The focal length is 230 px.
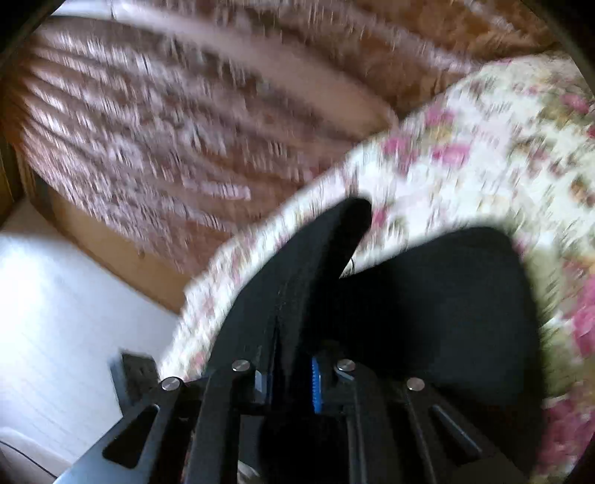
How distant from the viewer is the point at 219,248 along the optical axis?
0.93 m

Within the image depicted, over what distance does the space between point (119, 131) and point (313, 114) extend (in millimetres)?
592

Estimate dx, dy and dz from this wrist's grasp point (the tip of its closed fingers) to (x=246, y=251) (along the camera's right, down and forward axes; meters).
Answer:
(-0.142, -0.063, 0.562)

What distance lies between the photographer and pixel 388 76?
33.0 centimetres

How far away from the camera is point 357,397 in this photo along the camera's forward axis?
0.06m

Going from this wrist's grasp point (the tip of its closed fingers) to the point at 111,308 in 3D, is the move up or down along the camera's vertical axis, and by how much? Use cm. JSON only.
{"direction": "down", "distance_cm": 38.7}

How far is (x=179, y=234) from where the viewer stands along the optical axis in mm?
855

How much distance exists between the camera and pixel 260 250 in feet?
1.95

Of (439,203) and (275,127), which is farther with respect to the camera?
(275,127)

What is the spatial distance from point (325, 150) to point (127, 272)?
1.85 m

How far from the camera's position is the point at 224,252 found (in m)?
0.91

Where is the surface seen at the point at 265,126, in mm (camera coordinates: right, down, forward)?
(-64, -307, 463)

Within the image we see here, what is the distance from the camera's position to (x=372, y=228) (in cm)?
29.3

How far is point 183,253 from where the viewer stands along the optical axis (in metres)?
0.96

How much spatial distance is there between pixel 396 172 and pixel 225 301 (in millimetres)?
534

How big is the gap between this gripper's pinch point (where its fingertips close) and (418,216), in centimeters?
20.3

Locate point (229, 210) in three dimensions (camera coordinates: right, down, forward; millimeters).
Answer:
(-214, -167, 739)

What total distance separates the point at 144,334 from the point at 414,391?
6.987ft

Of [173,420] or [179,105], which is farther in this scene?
[179,105]

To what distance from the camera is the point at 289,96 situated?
1.398 ft

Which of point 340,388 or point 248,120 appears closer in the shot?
point 340,388

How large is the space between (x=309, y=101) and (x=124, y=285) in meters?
2.07

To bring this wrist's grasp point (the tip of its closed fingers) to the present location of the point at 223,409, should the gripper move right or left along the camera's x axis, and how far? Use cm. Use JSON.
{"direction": "left", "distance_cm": 2.2}

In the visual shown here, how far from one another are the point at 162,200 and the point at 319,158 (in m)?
0.56

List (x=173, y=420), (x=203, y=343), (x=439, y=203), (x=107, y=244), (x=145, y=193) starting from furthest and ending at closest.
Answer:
(x=107, y=244) > (x=145, y=193) > (x=203, y=343) > (x=439, y=203) > (x=173, y=420)

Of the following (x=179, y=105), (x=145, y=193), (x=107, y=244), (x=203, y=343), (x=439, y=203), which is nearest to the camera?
(x=439, y=203)

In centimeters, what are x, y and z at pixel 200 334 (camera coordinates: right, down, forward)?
(-29.3, 23.8, 65.9)
